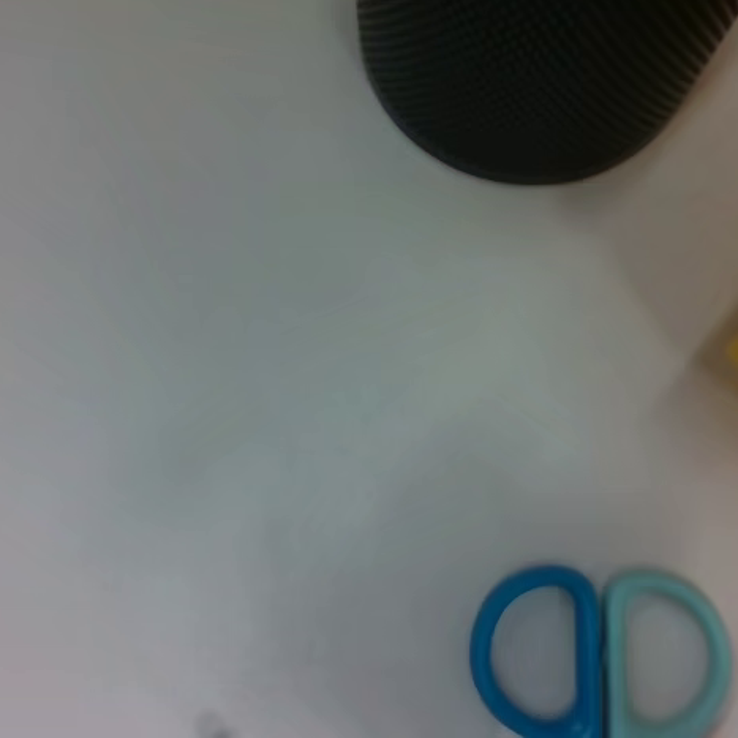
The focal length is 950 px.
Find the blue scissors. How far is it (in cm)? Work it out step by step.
Position in the image: (596, 715)
Edges: (471, 651), (730, 651)
Apparent size = 730 - 471 = 259 px
True size ≈ 5.2 cm
Depth = focal length · true size / apparent size = 950 · 5.2 / 259 = 19.1 cm
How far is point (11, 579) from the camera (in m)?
0.202
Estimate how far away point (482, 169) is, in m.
0.212
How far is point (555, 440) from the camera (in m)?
0.205
